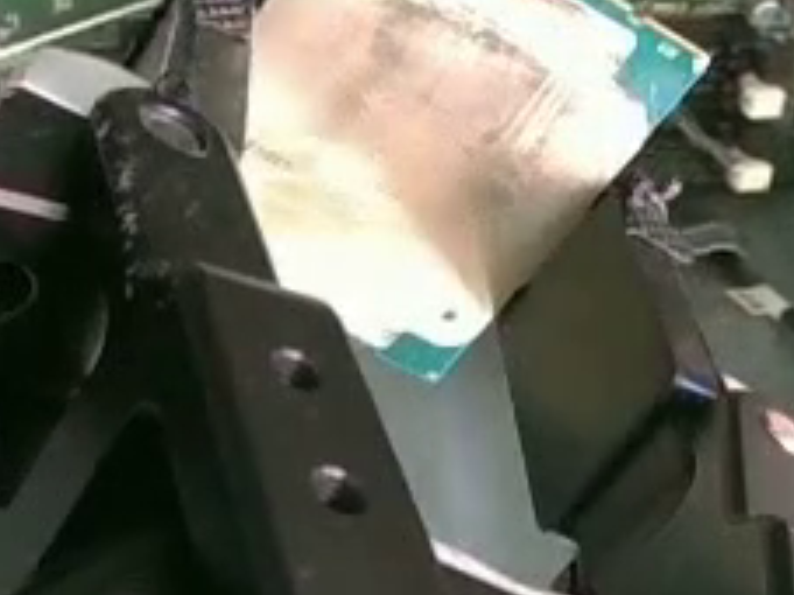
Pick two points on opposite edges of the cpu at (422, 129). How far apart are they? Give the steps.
True span ≈ 4.1 cm
Endpoints: (253, 25), (572, 221)
Span in the image = √((572 - 253)² + (221 - 25)²) = 374 px
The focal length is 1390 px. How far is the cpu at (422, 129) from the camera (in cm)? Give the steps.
Distance from the camera = focal length · true span / span in the image = 1390 · 4.1 / 374 = 15.2 cm
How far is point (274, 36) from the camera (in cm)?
13.9
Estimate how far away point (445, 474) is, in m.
0.271
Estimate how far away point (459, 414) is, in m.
0.287
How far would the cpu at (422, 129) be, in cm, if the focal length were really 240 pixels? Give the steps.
Distance from the camera = focal length · true span / span in the image = 240 · 4.1 / 374 = 2.6 cm
